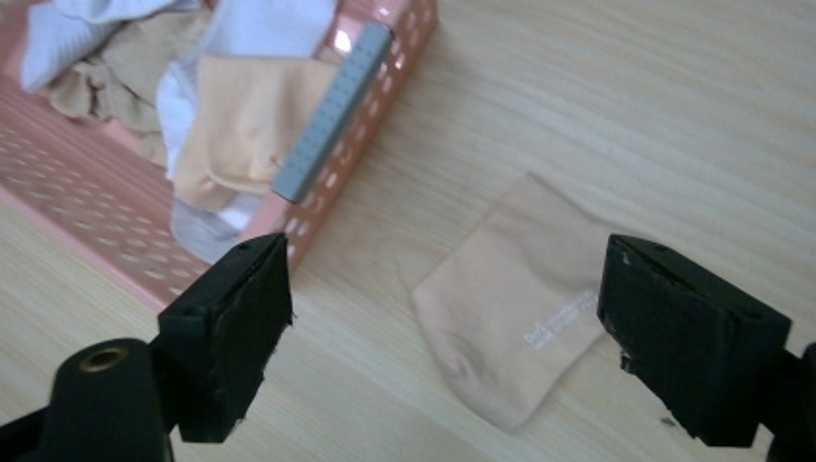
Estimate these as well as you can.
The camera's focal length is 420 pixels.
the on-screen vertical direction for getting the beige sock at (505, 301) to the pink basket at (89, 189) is up
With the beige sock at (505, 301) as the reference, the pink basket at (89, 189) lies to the left in the picture.
